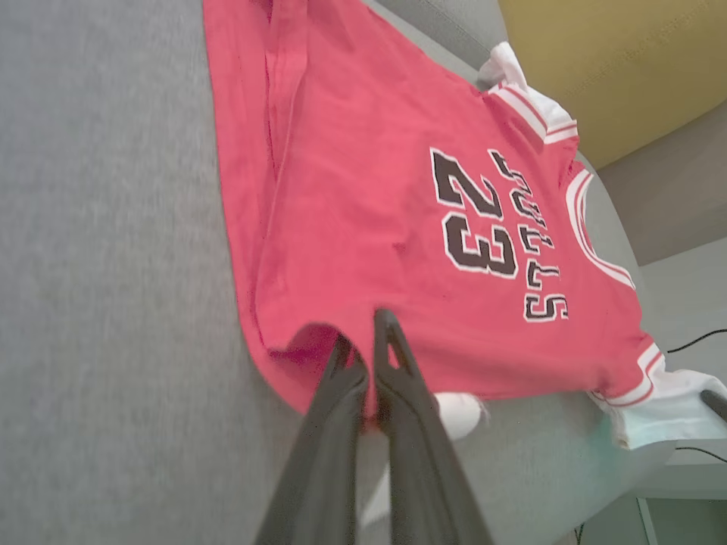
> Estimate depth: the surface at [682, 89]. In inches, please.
That's 24.8in.
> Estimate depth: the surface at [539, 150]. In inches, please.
That's 15.5in.
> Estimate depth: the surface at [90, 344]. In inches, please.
That's 4.8in.
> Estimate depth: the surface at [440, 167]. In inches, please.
That's 10.5in.
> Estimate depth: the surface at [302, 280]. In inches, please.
That's 6.8in.
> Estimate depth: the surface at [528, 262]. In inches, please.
That's 11.8in.
